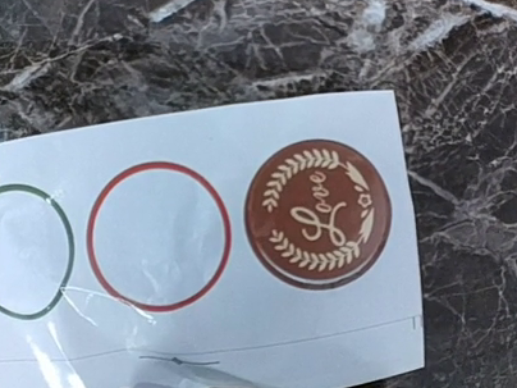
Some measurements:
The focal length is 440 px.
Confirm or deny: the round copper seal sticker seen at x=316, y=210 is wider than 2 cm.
yes
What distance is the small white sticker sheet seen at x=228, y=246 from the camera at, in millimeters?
Maybe 96 mm.
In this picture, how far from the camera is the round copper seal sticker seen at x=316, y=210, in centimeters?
I'd say 9.7 cm.
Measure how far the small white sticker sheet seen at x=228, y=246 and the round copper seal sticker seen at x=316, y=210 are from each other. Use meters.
Around 0.021 m.
